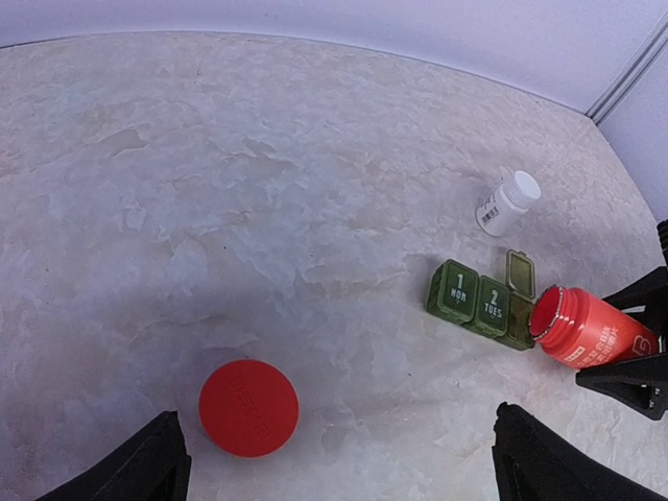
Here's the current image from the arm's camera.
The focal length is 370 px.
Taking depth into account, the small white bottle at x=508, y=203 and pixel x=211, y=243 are 23.0 centimetres apart.
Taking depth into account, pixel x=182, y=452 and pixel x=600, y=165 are 65.8 centimetres apart.
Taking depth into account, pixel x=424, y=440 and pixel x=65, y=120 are 37.2 centimetres apart.
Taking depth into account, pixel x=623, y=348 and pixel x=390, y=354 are 16.3 centimetres apart.
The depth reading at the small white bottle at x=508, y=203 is 27.8 centimetres.
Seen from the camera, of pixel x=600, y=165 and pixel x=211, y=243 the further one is pixel x=600, y=165.
